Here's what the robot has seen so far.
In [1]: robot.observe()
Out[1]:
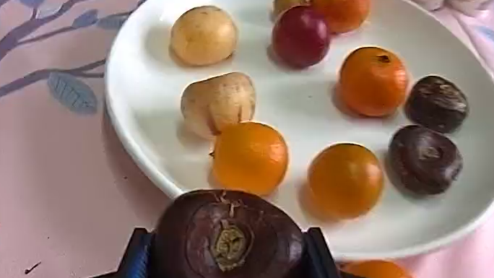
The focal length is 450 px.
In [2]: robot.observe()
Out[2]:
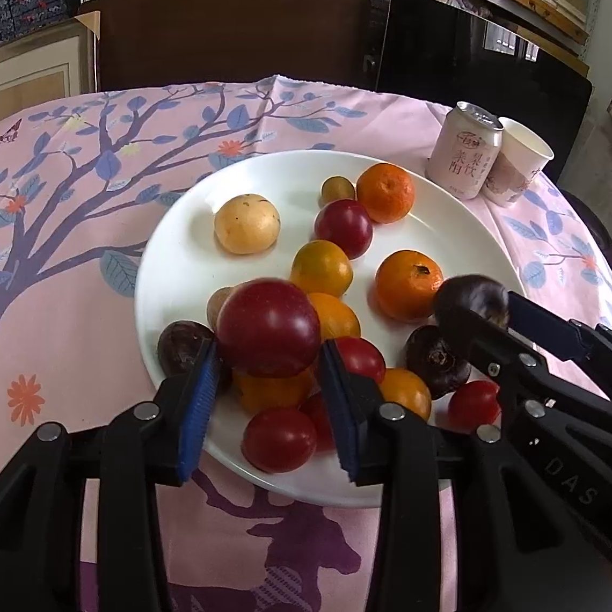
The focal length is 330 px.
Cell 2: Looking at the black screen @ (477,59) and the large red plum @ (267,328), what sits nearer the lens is the large red plum.
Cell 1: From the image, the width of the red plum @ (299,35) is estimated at 1.6 inches.
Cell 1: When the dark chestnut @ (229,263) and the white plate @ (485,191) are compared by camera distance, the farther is the white plate.
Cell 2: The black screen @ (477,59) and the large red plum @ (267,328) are 99.6 inches apart.
